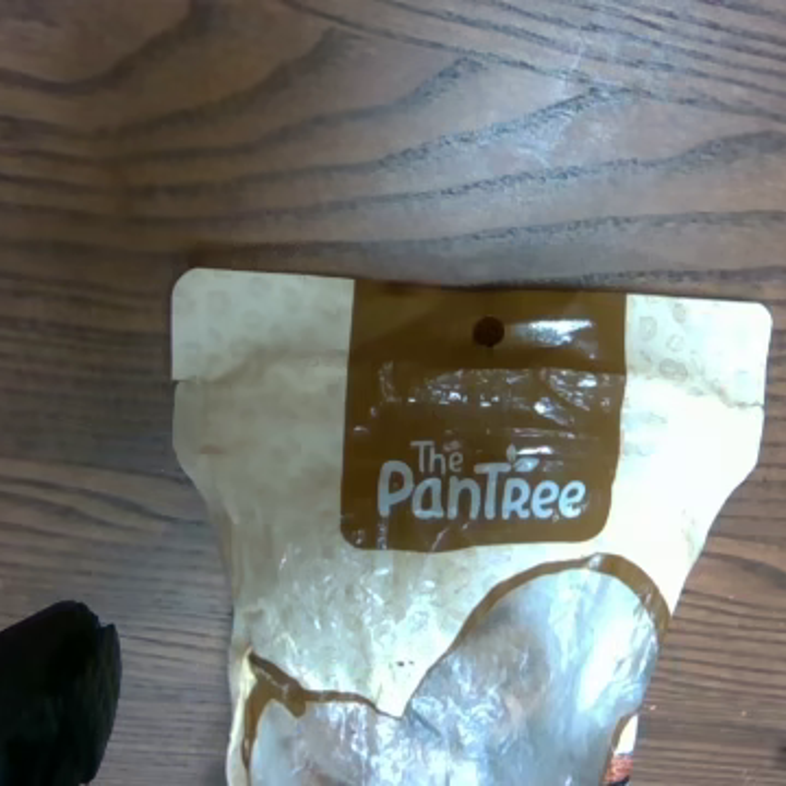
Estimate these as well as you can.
Can you tell me the distance from the gripper's fingers to the packet at column 468, row 450, in centimeters? Answer: roughly 8.1 centimeters
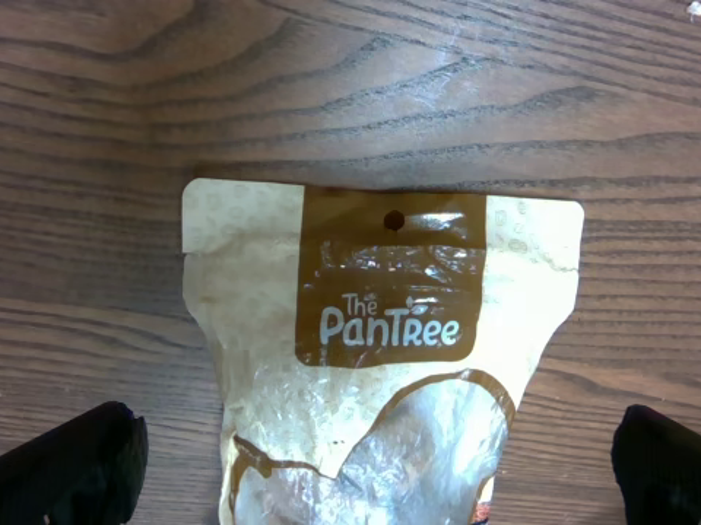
Can you tell me the distance from the gripper's fingers to the packet at column 380, row 301, in centimeters? Answer: roughly 8.1 centimeters
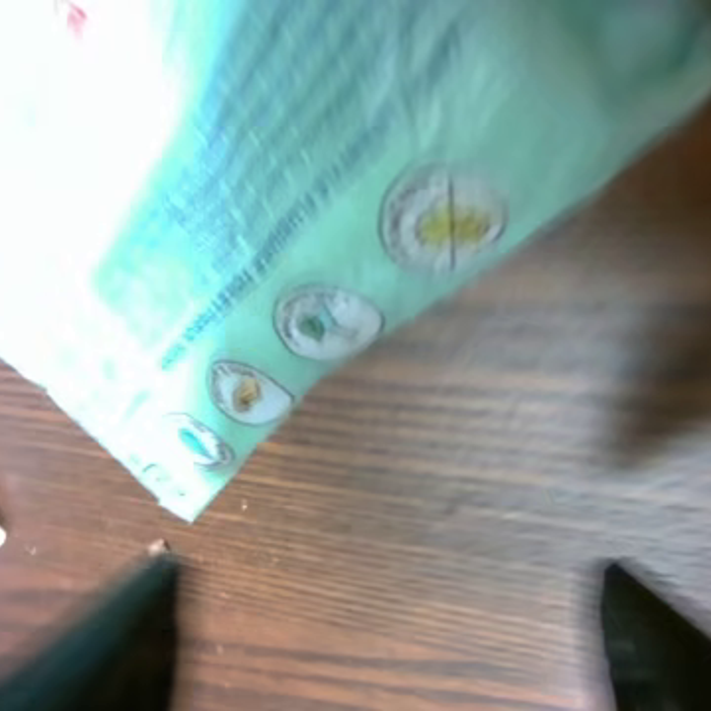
Can you tell me the distance from the gripper's fingers to the snack pouch at column 192, row 184, in centimeters? Answer: roughly 6.3 centimeters
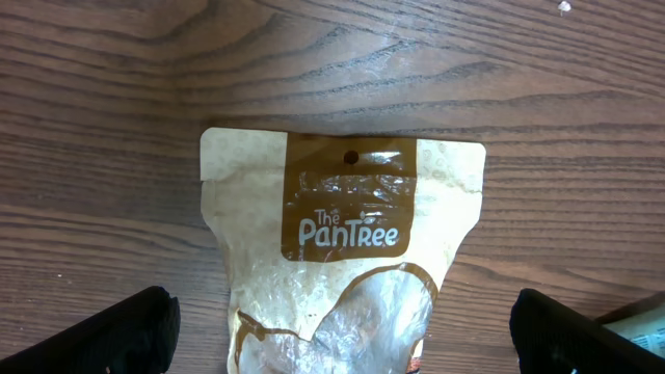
Can you tell me the distance from the gripper's fingers to the packet at column 340, row 214, in centimeters? Answer: roughly 8.0 centimeters
